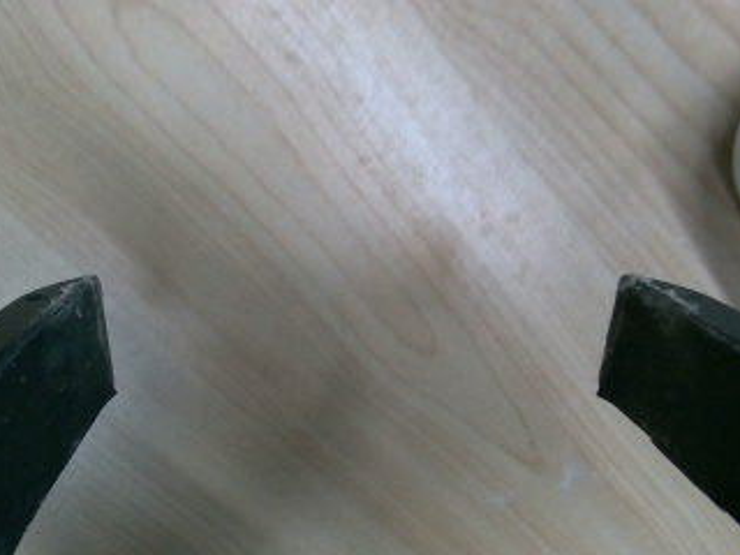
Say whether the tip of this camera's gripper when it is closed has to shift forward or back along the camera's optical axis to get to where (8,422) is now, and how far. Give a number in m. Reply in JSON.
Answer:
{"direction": "back", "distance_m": 0.055}

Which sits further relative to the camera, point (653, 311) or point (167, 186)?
point (167, 186)

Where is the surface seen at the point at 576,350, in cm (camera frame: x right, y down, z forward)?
(5.4, 1.9, 13.8)

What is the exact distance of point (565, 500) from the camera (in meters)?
0.15

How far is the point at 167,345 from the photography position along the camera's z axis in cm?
11.1

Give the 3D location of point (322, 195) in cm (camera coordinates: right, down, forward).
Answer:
(-1.1, -1.9, 11.3)

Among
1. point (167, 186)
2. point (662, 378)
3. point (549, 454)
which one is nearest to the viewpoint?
point (662, 378)

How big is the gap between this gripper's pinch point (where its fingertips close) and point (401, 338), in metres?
0.02

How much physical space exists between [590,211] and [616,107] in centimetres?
2.5

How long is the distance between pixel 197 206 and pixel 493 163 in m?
0.07

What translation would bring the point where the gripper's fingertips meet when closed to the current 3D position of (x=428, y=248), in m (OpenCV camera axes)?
(0.015, -0.015, 0.009)

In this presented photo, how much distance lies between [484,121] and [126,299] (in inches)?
3.60

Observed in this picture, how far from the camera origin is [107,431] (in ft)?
0.37

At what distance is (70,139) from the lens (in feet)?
0.32

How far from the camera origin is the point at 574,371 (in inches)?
5.47

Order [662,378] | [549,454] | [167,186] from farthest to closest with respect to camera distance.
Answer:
[549,454] > [167,186] > [662,378]

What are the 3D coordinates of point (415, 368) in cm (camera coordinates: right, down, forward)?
(1.1, 2.3, 12.7)

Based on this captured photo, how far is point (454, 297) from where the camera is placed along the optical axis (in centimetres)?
12.6

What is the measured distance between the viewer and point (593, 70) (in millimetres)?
123

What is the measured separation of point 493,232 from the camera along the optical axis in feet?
0.41

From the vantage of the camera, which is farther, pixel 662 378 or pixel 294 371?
pixel 294 371

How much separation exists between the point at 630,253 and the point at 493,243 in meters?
0.04

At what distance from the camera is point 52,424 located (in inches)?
2.64

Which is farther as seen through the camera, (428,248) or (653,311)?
(428,248)

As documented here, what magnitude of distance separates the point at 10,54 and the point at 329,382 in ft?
0.32

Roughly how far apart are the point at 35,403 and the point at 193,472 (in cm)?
6.3

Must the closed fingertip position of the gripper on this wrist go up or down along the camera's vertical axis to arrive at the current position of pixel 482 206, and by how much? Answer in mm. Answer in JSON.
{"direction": "up", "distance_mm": 25}
